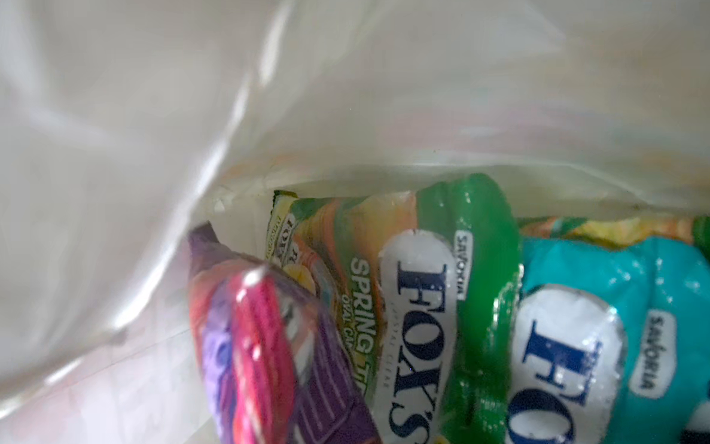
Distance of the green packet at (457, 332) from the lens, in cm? Approximately 13.6 cm
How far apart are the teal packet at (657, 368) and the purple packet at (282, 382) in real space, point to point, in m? Approximately 0.107 m
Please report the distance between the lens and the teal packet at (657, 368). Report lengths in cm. Approximately 12.5 cm
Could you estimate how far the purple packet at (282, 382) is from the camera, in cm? Approximately 7.4 cm
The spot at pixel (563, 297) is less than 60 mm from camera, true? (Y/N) N
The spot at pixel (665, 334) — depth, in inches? Approximately 4.9 in
